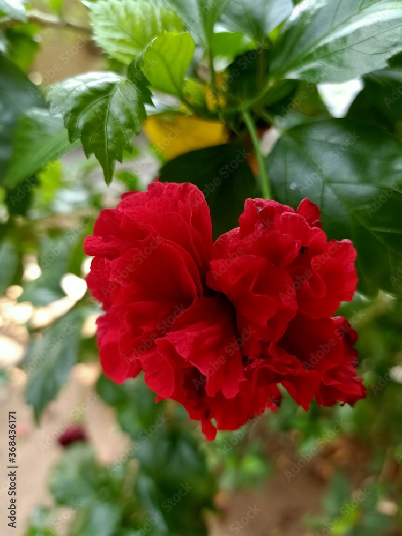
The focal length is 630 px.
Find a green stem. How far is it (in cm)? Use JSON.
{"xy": [258, 154], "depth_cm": 24.8}
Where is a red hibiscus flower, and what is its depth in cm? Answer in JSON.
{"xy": [224, 304], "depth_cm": 21.4}
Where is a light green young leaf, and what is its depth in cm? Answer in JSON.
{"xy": [101, 114], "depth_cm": 21.9}
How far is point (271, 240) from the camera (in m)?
0.195
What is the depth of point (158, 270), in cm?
20.6
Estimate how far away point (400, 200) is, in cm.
23.2
